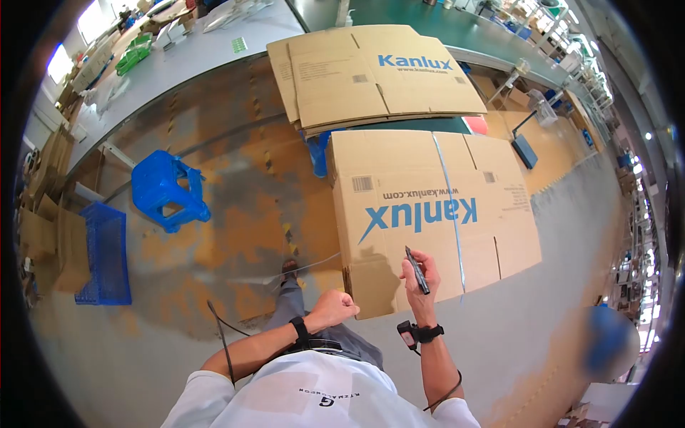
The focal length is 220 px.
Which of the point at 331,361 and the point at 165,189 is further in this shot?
the point at 165,189

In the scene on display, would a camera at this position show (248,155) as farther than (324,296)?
Yes

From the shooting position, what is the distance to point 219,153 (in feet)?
4.80

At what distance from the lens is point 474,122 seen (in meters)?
1.29

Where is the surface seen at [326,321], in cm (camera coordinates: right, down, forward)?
(-4.6, 21.4, 41.9)

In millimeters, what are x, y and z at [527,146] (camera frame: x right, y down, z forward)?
(2363, -950, 2057)

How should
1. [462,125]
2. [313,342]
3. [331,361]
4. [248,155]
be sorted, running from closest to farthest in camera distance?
[331,361], [313,342], [462,125], [248,155]

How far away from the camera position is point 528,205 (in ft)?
2.17

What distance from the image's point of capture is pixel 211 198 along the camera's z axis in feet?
4.50

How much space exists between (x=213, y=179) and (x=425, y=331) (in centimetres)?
164.2

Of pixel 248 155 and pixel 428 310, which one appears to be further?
pixel 248 155

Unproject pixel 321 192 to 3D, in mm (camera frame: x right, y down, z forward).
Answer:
(-173, -164, 1371)

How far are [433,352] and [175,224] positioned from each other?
1523 millimetres

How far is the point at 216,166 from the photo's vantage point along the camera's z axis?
1429mm

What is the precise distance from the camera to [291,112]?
645 millimetres

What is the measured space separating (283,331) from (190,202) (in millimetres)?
1165

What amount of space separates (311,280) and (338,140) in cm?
96.6

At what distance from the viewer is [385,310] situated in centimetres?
50.9

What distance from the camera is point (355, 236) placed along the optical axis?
0.54 metres

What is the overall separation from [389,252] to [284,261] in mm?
948

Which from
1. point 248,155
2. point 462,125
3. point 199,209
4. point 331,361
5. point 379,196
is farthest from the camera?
point 248,155

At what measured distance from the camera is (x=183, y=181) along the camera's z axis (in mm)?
1269

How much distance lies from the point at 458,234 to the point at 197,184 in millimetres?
1482
